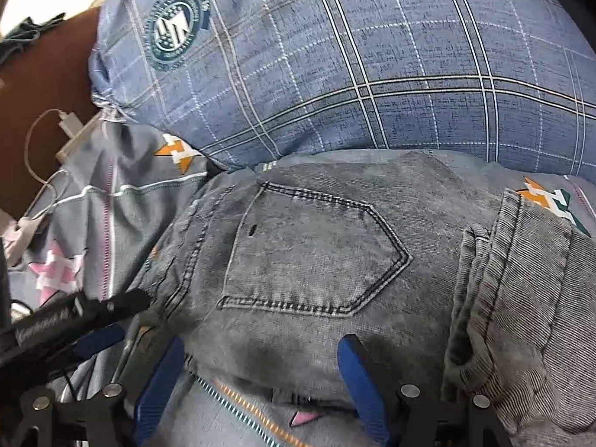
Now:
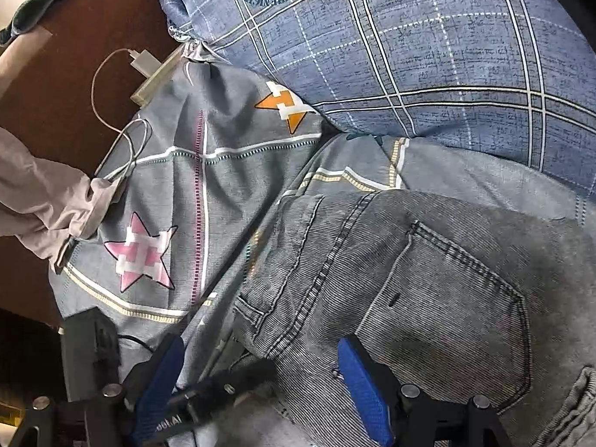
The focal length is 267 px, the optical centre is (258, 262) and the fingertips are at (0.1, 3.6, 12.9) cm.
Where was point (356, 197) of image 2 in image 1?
[224, 189]
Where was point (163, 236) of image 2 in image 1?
[78, 258]
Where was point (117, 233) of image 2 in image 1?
[40, 258]
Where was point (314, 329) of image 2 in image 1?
[198, 279]
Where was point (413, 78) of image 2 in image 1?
[269, 107]
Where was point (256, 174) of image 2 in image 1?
[154, 205]
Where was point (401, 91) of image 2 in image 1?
[262, 120]
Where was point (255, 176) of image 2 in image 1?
[153, 207]
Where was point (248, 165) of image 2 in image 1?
[147, 198]
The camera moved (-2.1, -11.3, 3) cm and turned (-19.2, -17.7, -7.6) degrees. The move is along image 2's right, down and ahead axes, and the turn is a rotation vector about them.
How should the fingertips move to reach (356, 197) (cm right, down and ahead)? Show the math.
Same point in image 1: (224, 189)
Lens distortion: small
With the camera's turn undone = (224, 189) rotated by (19.2, 17.7, 7.6) degrees = (328, 77)
Disparity in y = 77 - 197 = -120 px
Pixels from centre = 77 - 262 = -185 px
Depth = (focal length * move down - pixels from centre * move ahead) / disparity = (267 * (-11.3) - (-185) * 3) / (-120) = (-3017.1 - (-555)) / (-120) = -2462.1 / (-120) = 20.5 cm
Right of the camera: about 8.2 cm
Down from the camera: about -5.4 cm
Offset = (right, down, depth) - fingertips = (8.2, -5.4, 20.5) - (0.1, 3.6, 12.9) = (8.1, -9.0, 7.6) cm
Would closing now pinch that exact spot? no
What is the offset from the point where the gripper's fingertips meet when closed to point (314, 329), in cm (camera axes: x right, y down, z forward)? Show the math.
Same point in image 1: (198, 279)
Lens distortion: small
With the camera's turn undone = (198, 279) rotated by (19.2, 17.7, 7.6) degrees = (286, 185)
Disparity in y = 185 - 329 = -144 px
Pixels from centre = 185 - 262 = -77 px
Depth = (focal length * move down - pixels from centre * move ahead) / disparity = (267 * (-11.3) - (-77) * 3) / (-144) = (-3017.1 - (-231)) / (-144) = -2786.1 / (-144) = 19.3 cm
Right of the camera: about 4.2 cm
Down from the camera: about 5.1 cm
Offset = (right, down, depth) - fingertips = (4.2, 5.1, 19.3) - (0.1, 3.6, 12.9) = (4.1, 1.5, 6.4) cm
Would closing now pinch that exact spot? no
